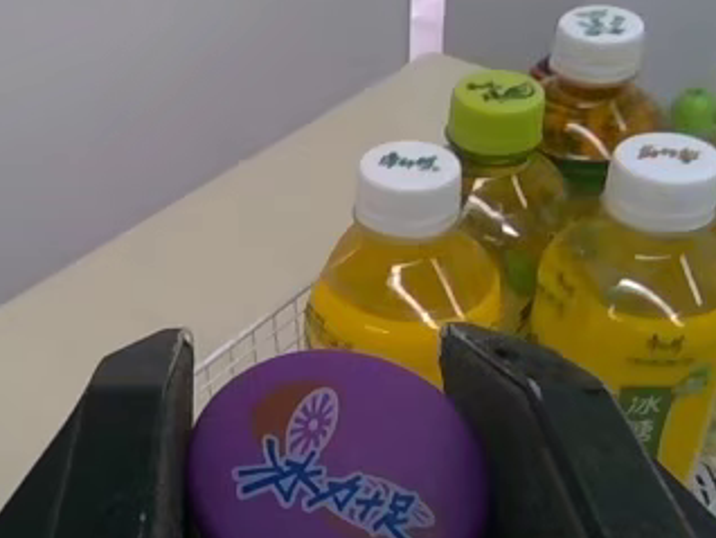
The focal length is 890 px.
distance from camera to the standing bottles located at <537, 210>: 31.5 centimetres
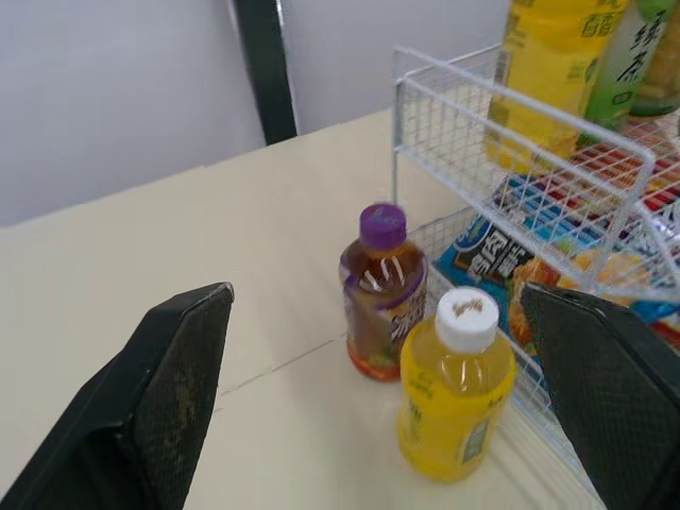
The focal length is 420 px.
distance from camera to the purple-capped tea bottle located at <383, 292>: 27.7 centimetres
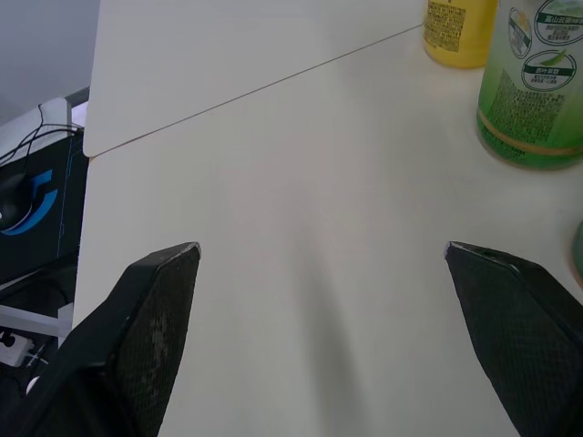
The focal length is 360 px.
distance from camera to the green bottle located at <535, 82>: 15.3 centimetres
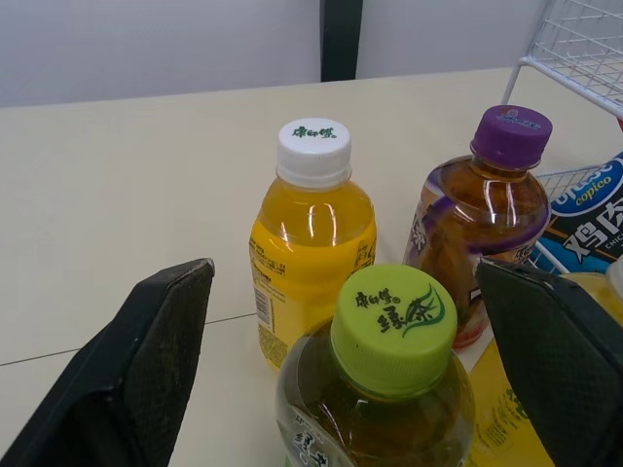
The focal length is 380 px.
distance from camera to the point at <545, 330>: 7.3 centimetres
